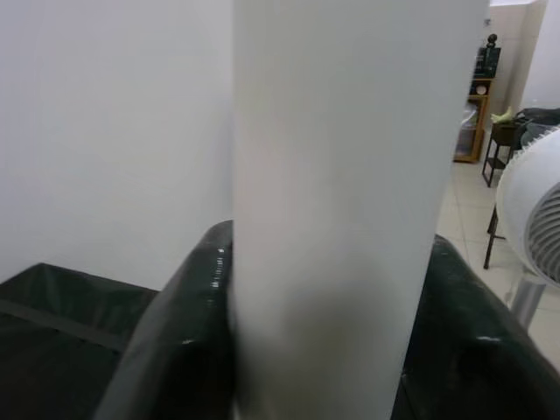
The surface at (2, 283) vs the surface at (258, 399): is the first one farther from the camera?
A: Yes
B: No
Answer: A
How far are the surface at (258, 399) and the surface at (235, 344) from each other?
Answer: 1.1 cm
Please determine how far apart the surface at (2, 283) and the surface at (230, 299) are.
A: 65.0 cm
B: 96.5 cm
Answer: A
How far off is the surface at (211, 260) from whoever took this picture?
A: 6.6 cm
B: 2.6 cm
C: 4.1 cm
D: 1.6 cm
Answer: A
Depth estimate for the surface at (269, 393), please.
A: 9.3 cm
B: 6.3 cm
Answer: B
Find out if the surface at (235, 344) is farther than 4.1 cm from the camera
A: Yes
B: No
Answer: A
